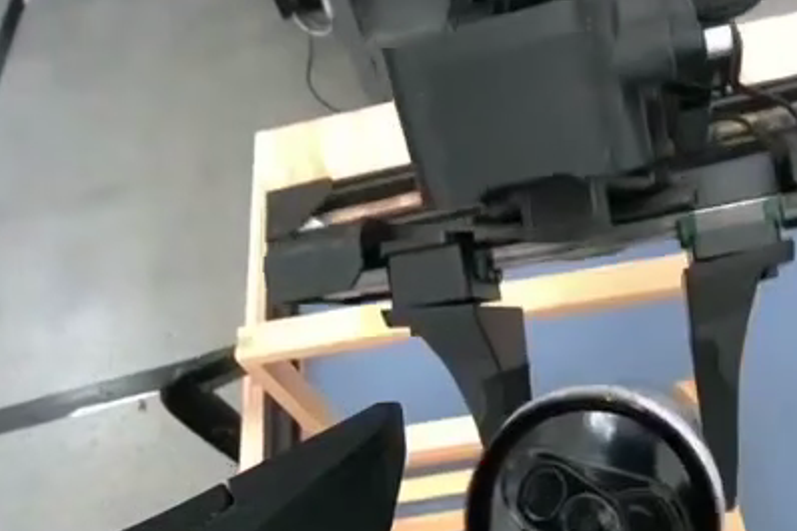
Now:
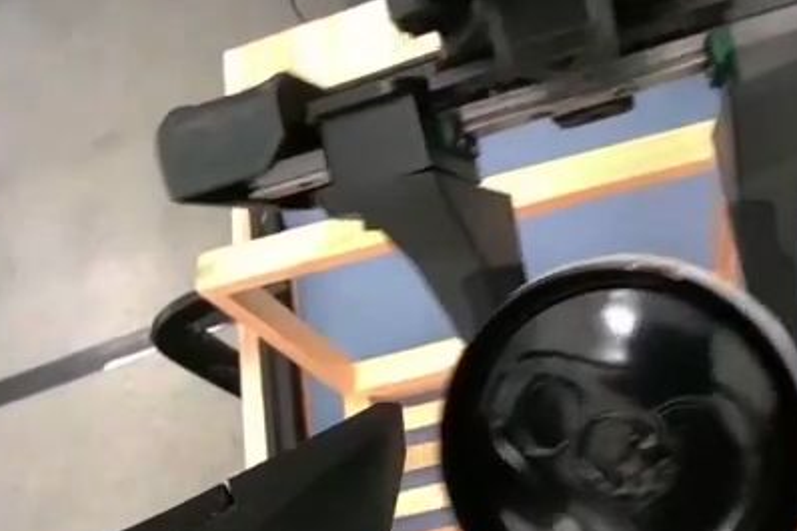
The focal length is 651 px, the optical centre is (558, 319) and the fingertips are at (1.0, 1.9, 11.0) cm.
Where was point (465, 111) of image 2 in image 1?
[495, 252]
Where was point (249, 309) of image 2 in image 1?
[274, 376]
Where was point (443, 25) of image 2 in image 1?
[488, 199]
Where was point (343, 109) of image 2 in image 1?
[407, 249]
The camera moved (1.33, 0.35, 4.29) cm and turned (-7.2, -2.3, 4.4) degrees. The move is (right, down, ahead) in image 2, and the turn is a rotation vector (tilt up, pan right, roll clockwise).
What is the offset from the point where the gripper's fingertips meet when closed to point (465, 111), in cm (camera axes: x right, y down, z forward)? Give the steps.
Same point in image 1: (495, 252)
Lens distortion: small
With the camera's turn undone = (495, 252) rotated by (7.2, 2.3, -4.4) degrees = (512, 172)
Disparity in y = 172 − 111 = 61 px
Pixels from centre = 172 − 319 = -147 px
Depth = (focal length × move down − pixels from centre × move ahead) ÷ disparity = (651 × 0.35 − (-147) × 4.29) ÷ 61 = (227.85 − (-630.63)) ÷ 61 = 858.48 ÷ 61 = 14.1 cm
Right of the camera = (x − centre x) × depth ÷ focal length = (465 − 558) × 14.1 ÷ 651 = -2.0 cm
Down from the camera = (y − centre y) × depth ÷ focal length = (111 − 319) × 14.1 ÷ 651 = -4.5 cm
Offset = (right, down, depth) − fingertips = (-2.0, -4.5, 14.1) − (1.0, 1.9, 11.0) = (-3.0, -6.4, 3.1) cm
Would closing now pinch that exact spot? no
